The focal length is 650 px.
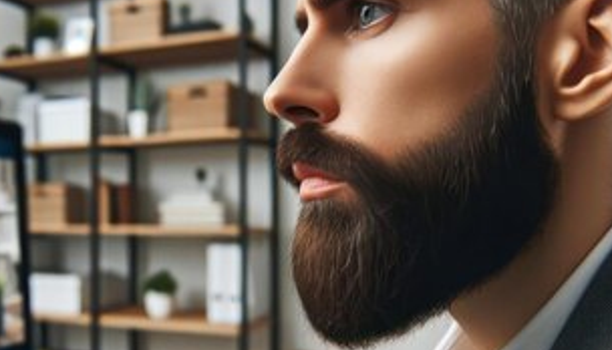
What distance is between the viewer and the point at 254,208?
2.92 metres

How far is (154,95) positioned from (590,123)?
262 cm

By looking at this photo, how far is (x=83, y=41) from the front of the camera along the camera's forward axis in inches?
116

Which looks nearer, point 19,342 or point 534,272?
point 534,272

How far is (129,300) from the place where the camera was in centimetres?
306

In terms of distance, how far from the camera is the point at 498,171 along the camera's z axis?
1.78ft

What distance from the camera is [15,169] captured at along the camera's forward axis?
3.37ft

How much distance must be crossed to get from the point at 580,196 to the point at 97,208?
99.3 inches

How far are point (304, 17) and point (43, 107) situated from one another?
260cm

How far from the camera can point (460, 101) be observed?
56 centimetres

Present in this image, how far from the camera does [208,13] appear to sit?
302 cm

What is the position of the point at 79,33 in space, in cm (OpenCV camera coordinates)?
(-107, -67, 299)

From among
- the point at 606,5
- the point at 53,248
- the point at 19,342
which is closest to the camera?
the point at 606,5

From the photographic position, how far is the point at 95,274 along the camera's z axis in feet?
9.00

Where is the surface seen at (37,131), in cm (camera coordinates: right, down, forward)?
(-128, -21, 299)

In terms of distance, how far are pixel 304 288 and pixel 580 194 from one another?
263mm

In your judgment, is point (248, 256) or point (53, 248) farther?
point (53, 248)

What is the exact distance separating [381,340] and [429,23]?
0.30 metres

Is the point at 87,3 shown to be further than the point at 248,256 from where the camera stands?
Yes

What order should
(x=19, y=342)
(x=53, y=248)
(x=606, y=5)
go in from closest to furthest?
(x=606, y=5) < (x=19, y=342) < (x=53, y=248)

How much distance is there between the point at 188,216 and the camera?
110 inches

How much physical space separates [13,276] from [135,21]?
2040mm

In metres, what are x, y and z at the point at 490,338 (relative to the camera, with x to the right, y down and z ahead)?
(0.17, 0.15, 0.61)
